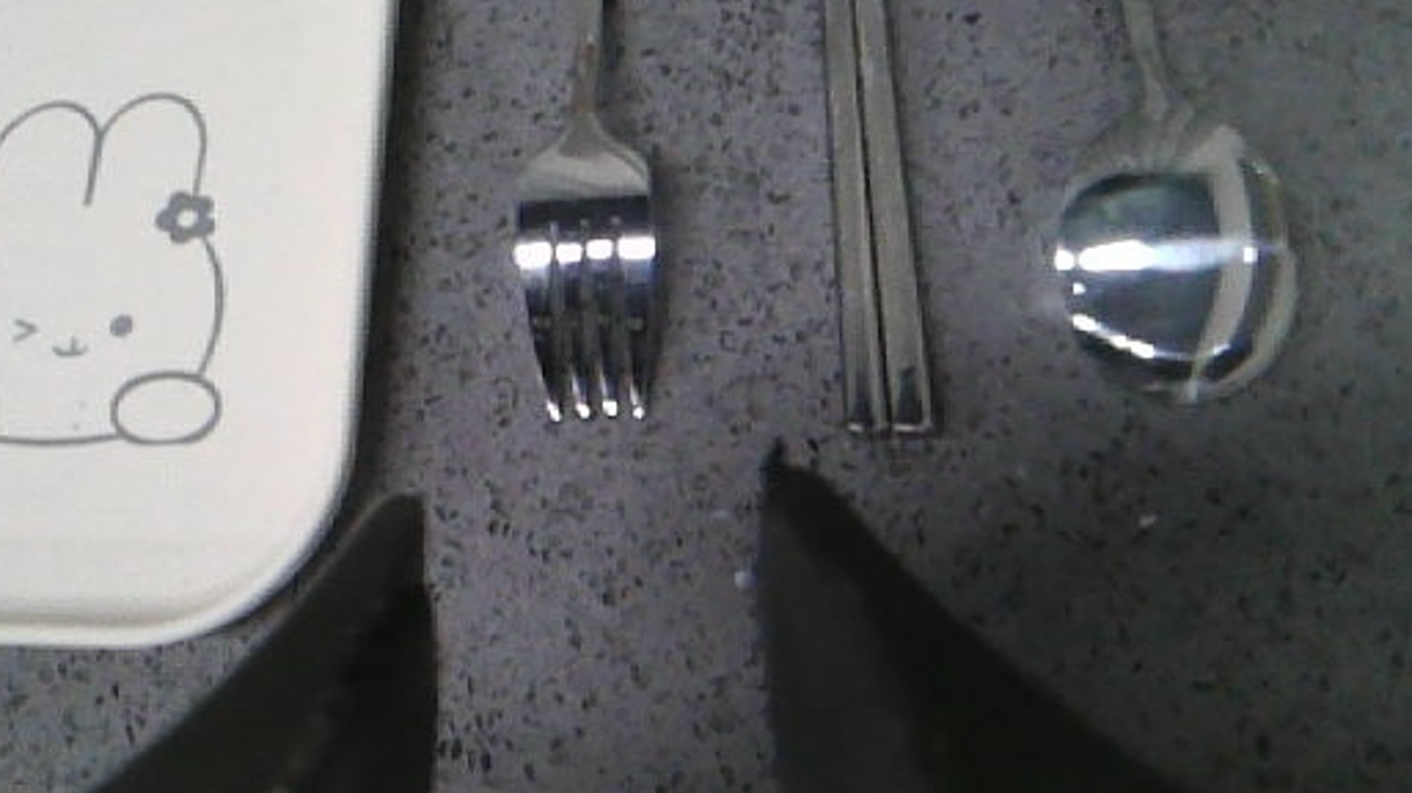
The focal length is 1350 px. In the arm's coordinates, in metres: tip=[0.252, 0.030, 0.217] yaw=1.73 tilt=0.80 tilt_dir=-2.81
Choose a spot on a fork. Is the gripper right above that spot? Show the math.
Fork: at (584, 218)
Spot straight below the gripper: (727, 694)
Offset right in the image ≈ -0.018 m
Offset up in the image ≈ 0.078 m
Image right, in the arm's axes = (cos(yaw), sin(yaw)) = (cos(1.73), sin(1.73)) = (-0.159, 0.987)
Image up, in the arm's axes = (-sin(yaw), cos(yaw)) = (-0.987, -0.159)
Move = offset right · image right + offset up · image up = -0.018 · (-0.159, 0.987) + 0.078 · (-0.987, -0.159) = (-0.074, -0.030) m
New position = tip + move = (0.252, 0.030) + (-0.074, -0.030) = (0.178, 0.000) m
Distance to move = √((-0.074)² + (-0.030)²) = 0.080 m
Lined up (within 0.02 m)? 0.080 ≥ 0.02, so no
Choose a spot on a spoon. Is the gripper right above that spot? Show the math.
Spoon: at (1171, 251)
Spot straight below the gripper: (727, 694)
Offset right in the image ≈ 0.078 m
Offset up in the image ≈ 0.067 m
Image right, in the arm's axes = (cos(yaw), sin(yaw)) = (cos(1.73), sin(1.73)) = (-0.159, 0.987)
Image up, in the arm's axes = (-sin(yaw), cos(yaw)) = (-0.987, -0.159)
Move = offset right · image right + offset up · image up = 0.078 · (-0.159, 0.987) + 0.067 · (-0.987, -0.159) = (-0.079, 0.066) m
New position = tip + move = (0.252, 0.030) + (-0.079, 0.066) = (0.173, 0.096) m
Distance to move = √((-0.079)² + 0.066²) = 0.103 m
Lined up (within 0.02 m)? 0.103 ≥ 0.02, so no
